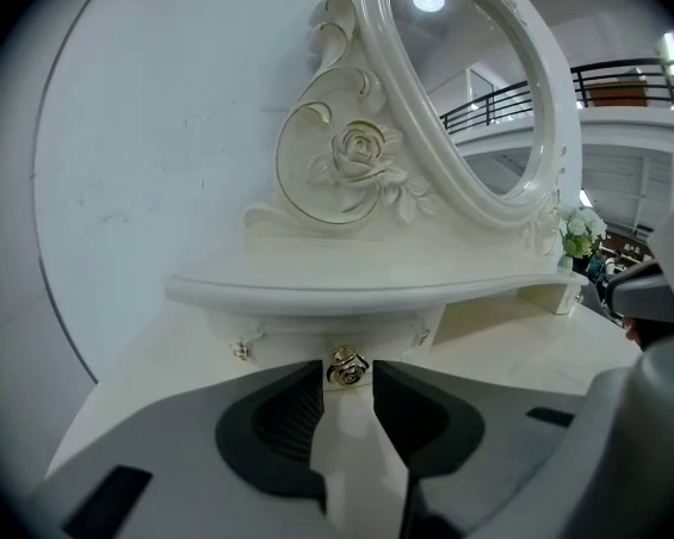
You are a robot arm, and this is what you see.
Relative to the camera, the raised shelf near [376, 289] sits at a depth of 80 millimeters.
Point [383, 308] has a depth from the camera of 82 millimeters.
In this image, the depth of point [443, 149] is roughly 174 millimeters.
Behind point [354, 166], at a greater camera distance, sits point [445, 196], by 45 millimeters.
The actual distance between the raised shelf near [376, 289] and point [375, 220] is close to 143 millimeters.
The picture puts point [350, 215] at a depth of 194 millimeters.
